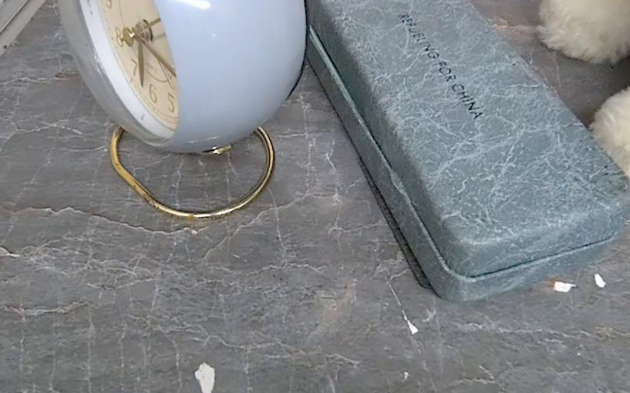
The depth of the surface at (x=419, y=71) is 216 millimetres.
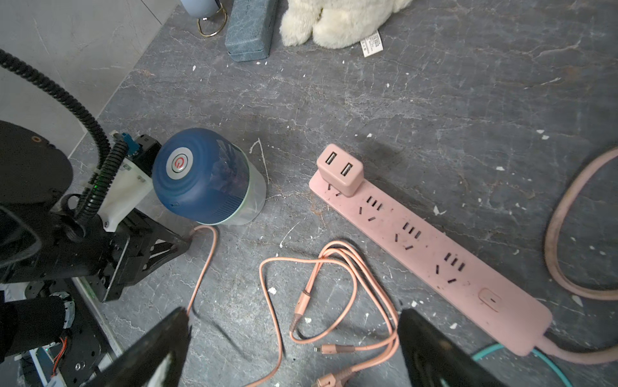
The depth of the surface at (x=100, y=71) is 465 millimetres.
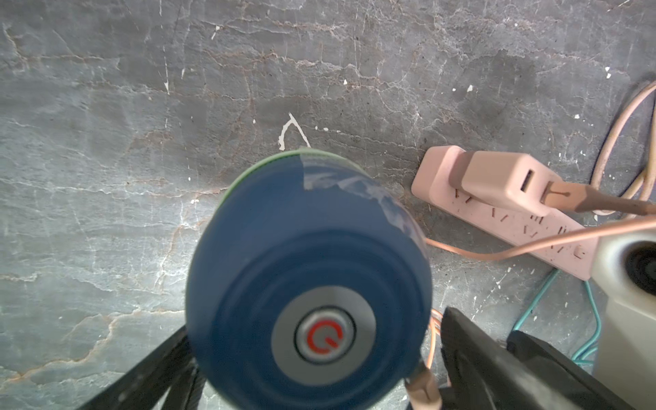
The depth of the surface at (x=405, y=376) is 79 millimetres.
